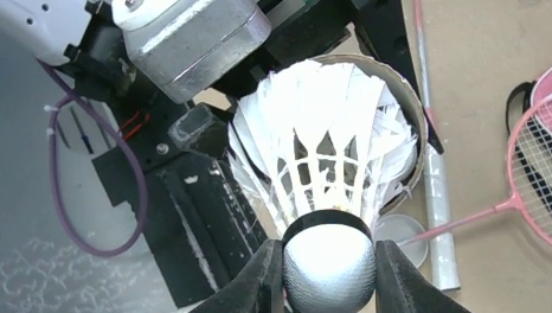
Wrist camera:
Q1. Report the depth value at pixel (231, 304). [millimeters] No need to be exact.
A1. It's roughly 94 millimetres from the lens.

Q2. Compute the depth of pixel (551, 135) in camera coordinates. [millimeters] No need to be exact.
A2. Depth: 535 millimetres.

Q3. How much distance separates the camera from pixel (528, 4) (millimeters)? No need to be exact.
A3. I'd estimate 610 millimetres.

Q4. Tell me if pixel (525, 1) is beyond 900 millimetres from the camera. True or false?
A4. False

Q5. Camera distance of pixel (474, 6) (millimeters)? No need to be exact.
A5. Pixel (474, 6) sits about 621 millimetres away.

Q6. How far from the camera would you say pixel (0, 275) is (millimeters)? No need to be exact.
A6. Estimated at 614 millimetres.

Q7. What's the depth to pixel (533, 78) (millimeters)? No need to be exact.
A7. Around 582 millimetres.

